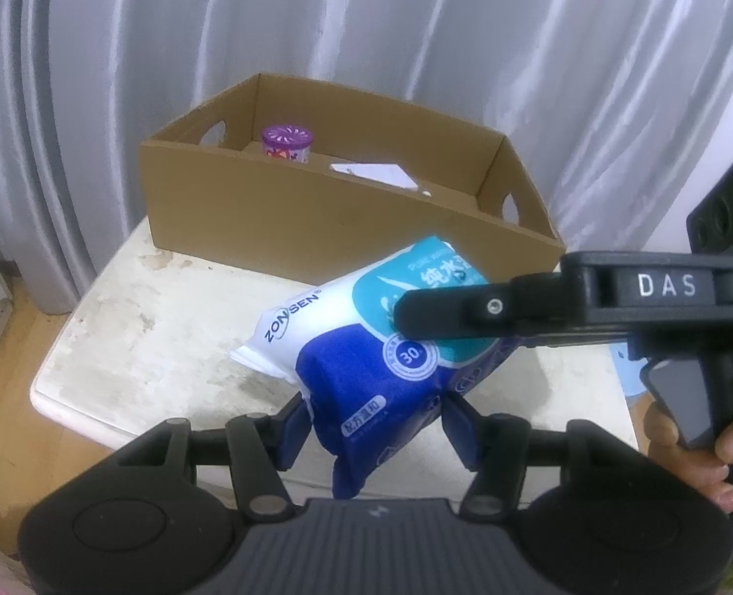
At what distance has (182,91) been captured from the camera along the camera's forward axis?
0.479 metres

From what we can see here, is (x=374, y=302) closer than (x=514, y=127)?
Yes

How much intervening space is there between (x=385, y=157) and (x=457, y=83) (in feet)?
0.651

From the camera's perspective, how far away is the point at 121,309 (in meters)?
0.249

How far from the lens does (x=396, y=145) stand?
481 mm

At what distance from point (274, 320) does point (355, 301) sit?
0.102ft

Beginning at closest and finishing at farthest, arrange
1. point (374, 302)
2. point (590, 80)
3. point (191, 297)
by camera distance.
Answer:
point (374, 302)
point (191, 297)
point (590, 80)

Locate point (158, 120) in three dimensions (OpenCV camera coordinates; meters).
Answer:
(-0.362, -0.310, 0.506)

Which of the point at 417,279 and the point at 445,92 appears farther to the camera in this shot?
the point at 445,92

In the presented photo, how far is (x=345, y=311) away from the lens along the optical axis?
0.414 feet

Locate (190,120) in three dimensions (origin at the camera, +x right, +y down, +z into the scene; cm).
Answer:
(-15.9, -16.1, 27.4)

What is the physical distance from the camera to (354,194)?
9.07 inches

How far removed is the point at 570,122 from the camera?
544 millimetres

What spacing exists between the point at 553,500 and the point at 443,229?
206mm

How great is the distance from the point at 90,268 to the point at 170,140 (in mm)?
629

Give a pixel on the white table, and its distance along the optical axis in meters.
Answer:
[143,332], 0.242 meters

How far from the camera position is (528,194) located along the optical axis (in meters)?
0.356

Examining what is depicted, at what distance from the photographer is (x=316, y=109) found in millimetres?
438
